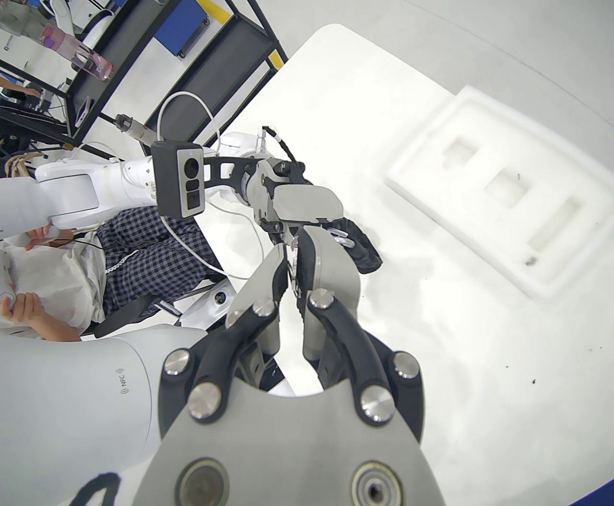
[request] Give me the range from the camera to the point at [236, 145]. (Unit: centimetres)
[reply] The camera is 33.8 centimetres from the point at [236, 145].
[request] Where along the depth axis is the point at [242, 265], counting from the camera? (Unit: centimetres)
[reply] That's 54.7 centimetres.
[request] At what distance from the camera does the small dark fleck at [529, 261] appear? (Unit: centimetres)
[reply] Depth: 30.8 centimetres.
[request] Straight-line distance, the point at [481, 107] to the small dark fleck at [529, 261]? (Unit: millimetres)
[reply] Close to 265 millimetres.
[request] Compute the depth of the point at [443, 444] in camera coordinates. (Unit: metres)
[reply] The camera is 0.343 metres from the point at [443, 444].
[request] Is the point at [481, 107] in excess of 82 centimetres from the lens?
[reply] Nope
